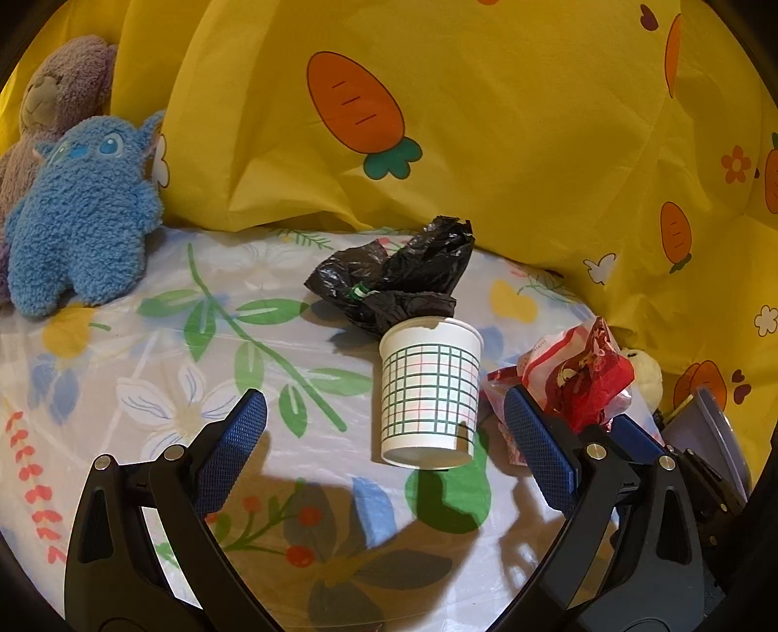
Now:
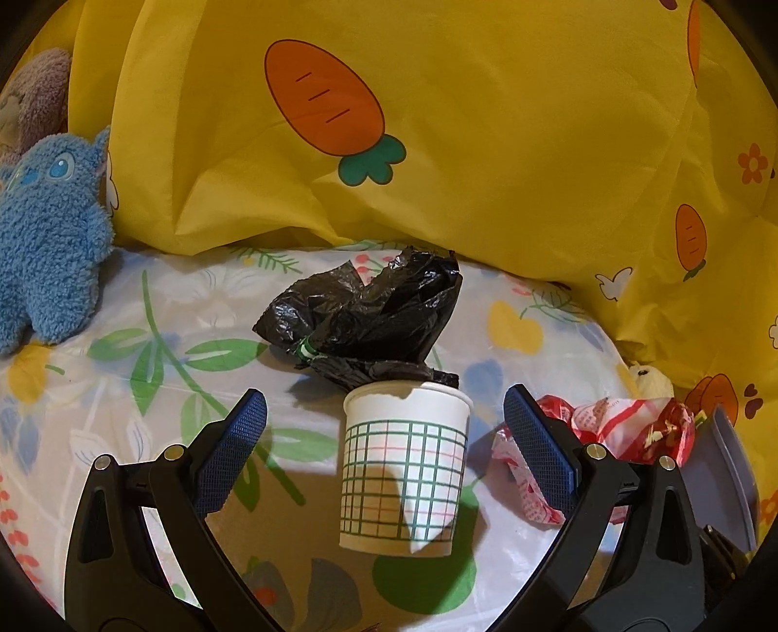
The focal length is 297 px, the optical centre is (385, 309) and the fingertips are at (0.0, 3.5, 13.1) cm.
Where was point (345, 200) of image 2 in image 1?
[368, 191]
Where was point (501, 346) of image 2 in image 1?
[501, 315]
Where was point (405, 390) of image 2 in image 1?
[433, 323]
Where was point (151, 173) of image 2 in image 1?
[209, 156]
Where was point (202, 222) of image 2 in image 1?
[249, 202]
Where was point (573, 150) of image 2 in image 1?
[563, 153]
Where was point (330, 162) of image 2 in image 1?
[357, 158]
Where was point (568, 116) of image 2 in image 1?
[560, 125]
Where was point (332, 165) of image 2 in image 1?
[358, 160]
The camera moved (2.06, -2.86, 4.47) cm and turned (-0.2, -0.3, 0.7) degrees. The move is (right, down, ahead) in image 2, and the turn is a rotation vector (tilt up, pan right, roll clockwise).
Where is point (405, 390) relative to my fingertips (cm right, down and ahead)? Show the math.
In image 1: (433, 323)
Lens distortion: small
Without the rotation = (433, 323) rotated by (0.2, 0.3, -0.7) degrees = (435, 321)
Shift in y = 321 − 390 = -69 px
Pixels from centre = 321 − 309 = 12 px
Depth = (focal length × move down − pixels from centre × move ahead) / shift = (297 × (-2.86) − 12 × 4.47) / (-69) = (-849.42 − 53.64) / (-69) = -903.06 / (-69) = 13.1 cm
Right of the camera = (x − centre x) × depth / focal length = (405 − 385) × 13.1 / 297 = 0.9 cm
Down from the camera = (y − centre y) × depth / focal length = (390 − 309) × 13.1 / 297 = 3.6 cm
From the fingertips = (right, down, depth) − fingertips = (0.9, 3.6, 13.1) − (0.0, 3.5, 13.1) = (0.9, 0.1, 0.0) cm
Would closing now pinch that exact spot? yes
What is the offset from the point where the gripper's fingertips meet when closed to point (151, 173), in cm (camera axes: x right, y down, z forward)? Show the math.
In image 1: (209, 156)
Lens distortion: too large to triangulate
Estimated depth ≈ 14.1 cm
Right of the camera ≈ -16.2 cm
Down from the camera ≈ -9.5 cm
From the fingertips = (right, down, depth) − fingertips = (-16.2, -9.5, 14.1) − (0.0, 3.5, 13.1) = (-16.2, -13.0, 1.0) cm
Would closing now pinch that exact spot? no
